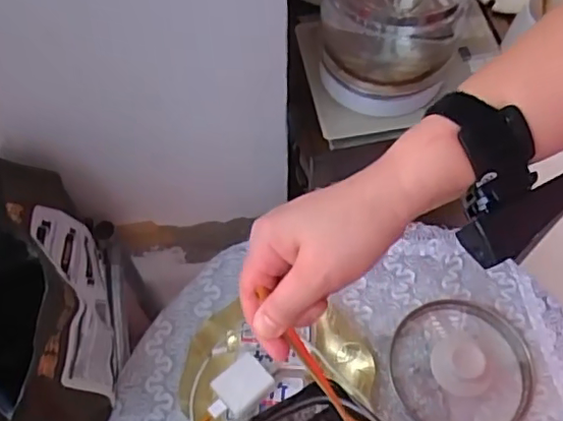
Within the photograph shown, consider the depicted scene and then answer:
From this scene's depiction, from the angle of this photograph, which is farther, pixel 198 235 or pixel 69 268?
pixel 198 235

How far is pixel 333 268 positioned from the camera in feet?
1.024

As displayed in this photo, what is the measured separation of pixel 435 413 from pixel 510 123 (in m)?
0.397

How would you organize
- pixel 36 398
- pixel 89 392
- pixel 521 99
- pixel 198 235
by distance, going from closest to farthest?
pixel 521 99
pixel 36 398
pixel 89 392
pixel 198 235

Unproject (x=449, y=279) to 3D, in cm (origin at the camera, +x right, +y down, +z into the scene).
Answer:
(20.0, 8.2, 69.1)

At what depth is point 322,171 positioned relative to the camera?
0.615m

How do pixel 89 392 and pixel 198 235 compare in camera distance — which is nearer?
pixel 89 392

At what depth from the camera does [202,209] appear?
2.510 feet

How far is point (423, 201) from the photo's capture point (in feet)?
1.053

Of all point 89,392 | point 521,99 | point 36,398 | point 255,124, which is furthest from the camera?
point 255,124

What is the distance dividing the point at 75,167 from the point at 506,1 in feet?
1.930

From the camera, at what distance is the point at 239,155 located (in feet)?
2.315

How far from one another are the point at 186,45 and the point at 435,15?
0.234 m

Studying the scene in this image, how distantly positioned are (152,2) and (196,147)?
0.203 meters

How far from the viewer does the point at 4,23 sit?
1.700 feet

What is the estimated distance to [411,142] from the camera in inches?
12.64

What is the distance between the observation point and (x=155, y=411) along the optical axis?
24.00 inches

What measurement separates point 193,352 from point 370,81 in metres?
0.353

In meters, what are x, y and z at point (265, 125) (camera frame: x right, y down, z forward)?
(-0.019, -0.098, 0.678)

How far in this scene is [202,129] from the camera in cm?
66.5

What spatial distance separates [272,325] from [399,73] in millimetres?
385

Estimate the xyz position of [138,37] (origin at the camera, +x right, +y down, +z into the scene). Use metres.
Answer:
(-0.133, -0.162, 0.547)

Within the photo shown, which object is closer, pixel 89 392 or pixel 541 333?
pixel 89 392
